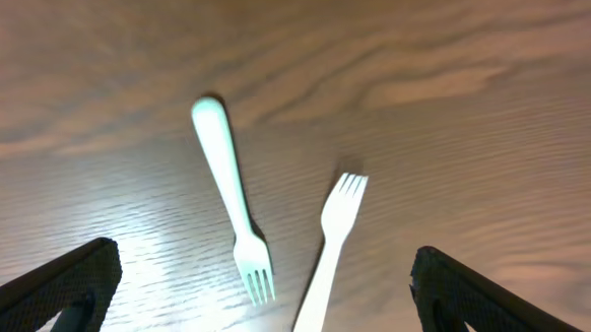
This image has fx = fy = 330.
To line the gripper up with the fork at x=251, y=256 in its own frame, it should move 0.010 m left and 0.110 m down.
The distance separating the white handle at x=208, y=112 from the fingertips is 0.149 m.
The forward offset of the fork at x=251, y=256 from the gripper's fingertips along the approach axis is 0.124 m.
